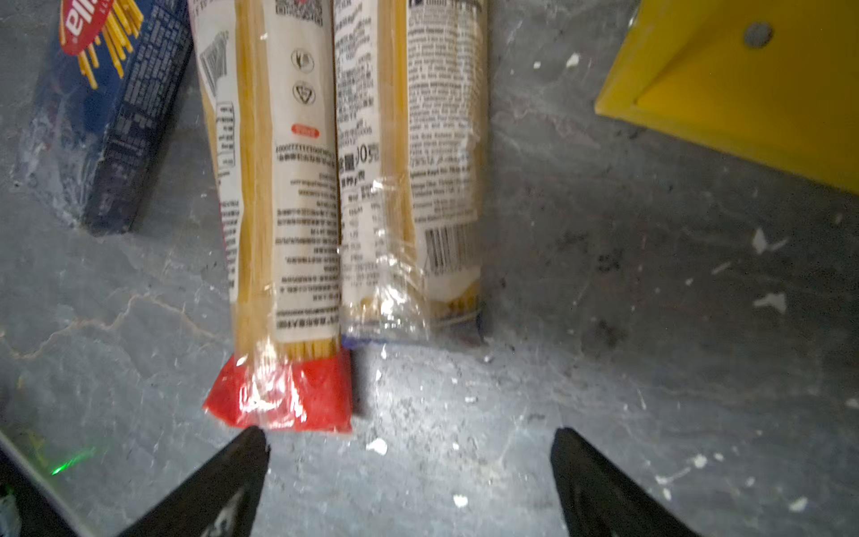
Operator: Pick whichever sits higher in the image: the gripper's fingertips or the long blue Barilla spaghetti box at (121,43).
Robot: the long blue Barilla spaghetti box at (121,43)
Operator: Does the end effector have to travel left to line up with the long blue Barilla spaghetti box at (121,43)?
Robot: yes
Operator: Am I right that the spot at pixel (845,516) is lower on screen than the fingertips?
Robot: yes
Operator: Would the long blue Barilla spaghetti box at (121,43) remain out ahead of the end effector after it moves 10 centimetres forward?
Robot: yes
